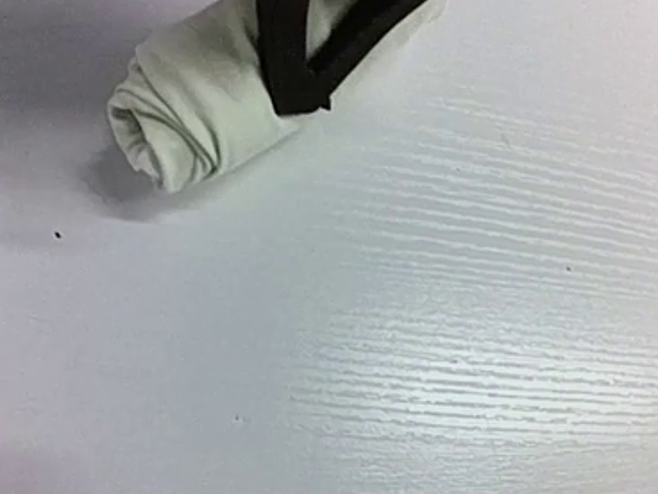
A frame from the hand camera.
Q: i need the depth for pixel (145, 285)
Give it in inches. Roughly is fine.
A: 7 inches
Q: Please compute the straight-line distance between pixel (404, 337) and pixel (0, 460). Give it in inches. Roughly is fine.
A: 5 inches
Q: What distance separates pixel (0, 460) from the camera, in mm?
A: 152 millimeters
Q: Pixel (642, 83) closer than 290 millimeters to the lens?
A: yep
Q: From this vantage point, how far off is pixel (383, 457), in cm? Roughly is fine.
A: 17 centimeters
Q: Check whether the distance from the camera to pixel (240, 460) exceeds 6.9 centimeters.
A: yep
